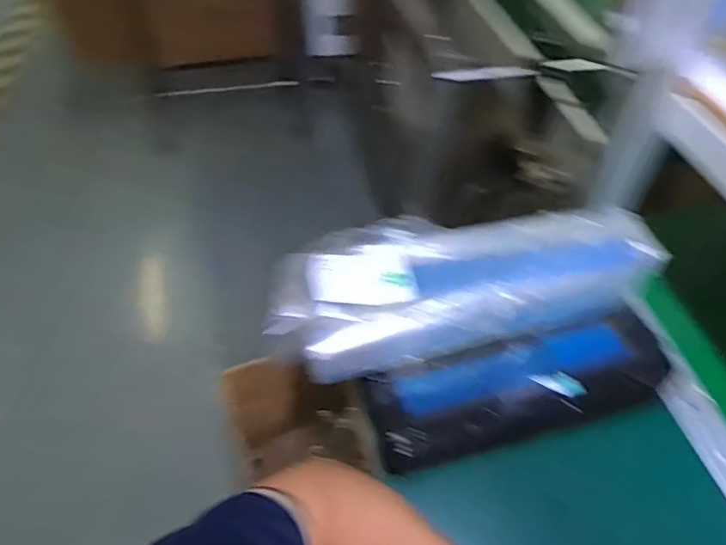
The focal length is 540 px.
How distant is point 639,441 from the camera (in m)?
0.520

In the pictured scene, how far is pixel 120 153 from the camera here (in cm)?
179.0

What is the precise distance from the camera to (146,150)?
6.027ft

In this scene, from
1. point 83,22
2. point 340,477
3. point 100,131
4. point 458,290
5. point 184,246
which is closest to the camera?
point 340,477

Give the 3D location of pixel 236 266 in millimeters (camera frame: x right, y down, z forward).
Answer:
(-521, -23, 2276)

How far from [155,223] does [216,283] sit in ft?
1.144

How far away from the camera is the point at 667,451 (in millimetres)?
501

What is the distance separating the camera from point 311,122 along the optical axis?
6.857 ft

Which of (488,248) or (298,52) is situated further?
(298,52)

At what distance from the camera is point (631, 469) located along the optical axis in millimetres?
526

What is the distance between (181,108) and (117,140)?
222 mm

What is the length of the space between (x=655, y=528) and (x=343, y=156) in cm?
188.8

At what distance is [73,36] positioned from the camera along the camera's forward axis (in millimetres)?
1517

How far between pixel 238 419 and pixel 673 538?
0.833 meters

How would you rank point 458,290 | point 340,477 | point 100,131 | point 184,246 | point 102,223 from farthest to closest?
1. point 184,246
2. point 102,223
3. point 100,131
4. point 458,290
5. point 340,477

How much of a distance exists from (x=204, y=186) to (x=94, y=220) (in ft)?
1.271

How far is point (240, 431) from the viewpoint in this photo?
3.696 feet

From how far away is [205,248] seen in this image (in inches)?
85.62

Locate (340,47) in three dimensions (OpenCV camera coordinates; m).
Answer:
(-0.076, -0.790, 1.906)

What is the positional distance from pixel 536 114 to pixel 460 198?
48.6cm

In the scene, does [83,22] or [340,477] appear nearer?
[340,477]

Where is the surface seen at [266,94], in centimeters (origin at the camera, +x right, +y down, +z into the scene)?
(-34.0, -63.2, 194.7)

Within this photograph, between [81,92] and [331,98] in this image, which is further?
[331,98]
